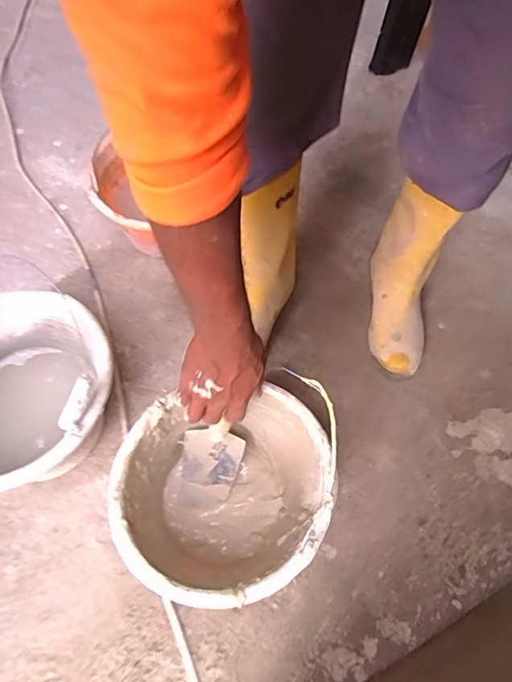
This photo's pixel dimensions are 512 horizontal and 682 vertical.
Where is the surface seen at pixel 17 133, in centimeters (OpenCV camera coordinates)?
(-53.8, -46.7, 106.7)

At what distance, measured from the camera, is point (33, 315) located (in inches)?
28.08

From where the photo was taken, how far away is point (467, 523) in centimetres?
77.7

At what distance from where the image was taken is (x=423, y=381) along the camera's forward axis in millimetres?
884

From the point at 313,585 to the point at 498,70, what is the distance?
2.362 ft

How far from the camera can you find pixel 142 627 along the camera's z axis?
68.0 cm

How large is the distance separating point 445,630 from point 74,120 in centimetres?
123.3

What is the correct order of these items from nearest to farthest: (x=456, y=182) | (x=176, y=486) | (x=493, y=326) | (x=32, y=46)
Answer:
(x=456, y=182) → (x=176, y=486) → (x=493, y=326) → (x=32, y=46)

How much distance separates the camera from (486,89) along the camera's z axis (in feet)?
1.745

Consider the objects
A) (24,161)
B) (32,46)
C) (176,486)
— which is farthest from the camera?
(32,46)

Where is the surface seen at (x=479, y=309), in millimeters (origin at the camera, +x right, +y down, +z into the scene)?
(454, -65, 963)

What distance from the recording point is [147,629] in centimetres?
67.9

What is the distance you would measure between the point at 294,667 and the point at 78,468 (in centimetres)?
43.9

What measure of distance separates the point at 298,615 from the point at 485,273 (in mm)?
758

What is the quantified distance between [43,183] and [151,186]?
825mm

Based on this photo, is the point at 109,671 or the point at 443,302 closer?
the point at 109,671

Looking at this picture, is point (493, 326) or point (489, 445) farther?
point (493, 326)

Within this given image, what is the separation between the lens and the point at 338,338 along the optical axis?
36.19 inches

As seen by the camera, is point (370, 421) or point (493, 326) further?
point (493, 326)

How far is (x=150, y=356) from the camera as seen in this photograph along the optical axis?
33.86 inches

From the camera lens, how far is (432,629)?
27.44 inches

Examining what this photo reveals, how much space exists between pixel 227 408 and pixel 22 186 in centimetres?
76.7

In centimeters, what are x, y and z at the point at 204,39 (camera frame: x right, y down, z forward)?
(-2.8, -16.6, 26.1)
